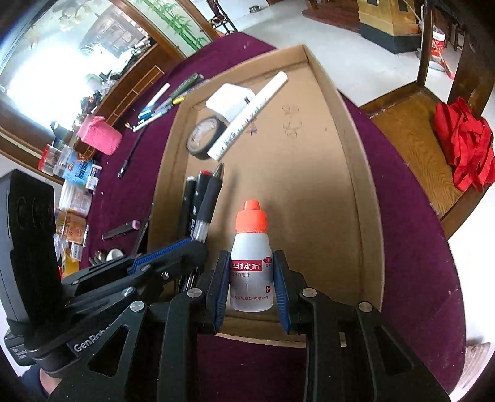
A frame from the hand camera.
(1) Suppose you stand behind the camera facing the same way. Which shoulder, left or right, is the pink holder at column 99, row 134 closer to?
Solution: left
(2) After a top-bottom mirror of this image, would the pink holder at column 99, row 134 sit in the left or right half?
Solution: left
